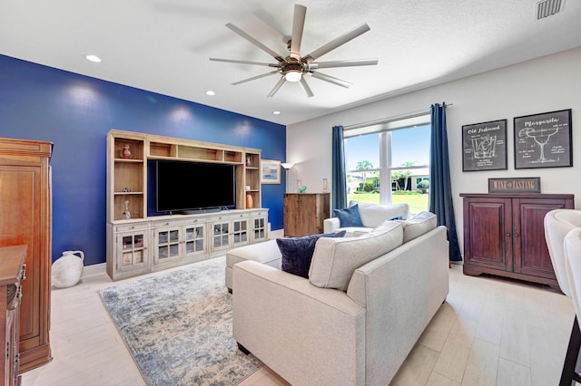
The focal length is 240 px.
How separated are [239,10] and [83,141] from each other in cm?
280

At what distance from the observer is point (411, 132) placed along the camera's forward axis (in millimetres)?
4254

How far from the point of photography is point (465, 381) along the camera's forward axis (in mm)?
1401

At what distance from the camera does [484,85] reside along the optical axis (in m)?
3.34

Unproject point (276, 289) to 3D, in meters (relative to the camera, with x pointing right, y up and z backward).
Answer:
(-0.08, -0.55, -1.37)

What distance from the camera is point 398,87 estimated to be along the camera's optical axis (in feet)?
12.5

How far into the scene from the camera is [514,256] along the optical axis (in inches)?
111

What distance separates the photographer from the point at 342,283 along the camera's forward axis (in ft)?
4.13

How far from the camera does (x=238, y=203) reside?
4.82m

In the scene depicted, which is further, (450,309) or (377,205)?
(377,205)

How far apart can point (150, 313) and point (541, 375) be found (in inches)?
116

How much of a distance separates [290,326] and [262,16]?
251 centimetres

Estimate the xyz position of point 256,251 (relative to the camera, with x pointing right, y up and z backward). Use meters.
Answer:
(-0.35, -0.61, -2.49)

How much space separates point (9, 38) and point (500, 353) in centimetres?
518

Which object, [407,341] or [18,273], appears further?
[407,341]

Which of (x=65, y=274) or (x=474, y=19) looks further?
(x=65, y=274)

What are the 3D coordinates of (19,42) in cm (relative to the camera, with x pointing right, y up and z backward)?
(-286, 159, -252)

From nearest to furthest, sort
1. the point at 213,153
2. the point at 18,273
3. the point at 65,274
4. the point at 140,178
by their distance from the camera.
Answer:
the point at 18,273 → the point at 65,274 → the point at 140,178 → the point at 213,153

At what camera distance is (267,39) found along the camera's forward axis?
2537 mm

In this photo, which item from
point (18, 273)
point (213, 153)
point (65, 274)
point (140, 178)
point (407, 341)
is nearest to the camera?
point (18, 273)

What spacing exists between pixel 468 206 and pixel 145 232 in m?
4.37

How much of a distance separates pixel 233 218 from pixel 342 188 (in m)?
2.21

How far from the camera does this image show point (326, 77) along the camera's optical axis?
279 centimetres
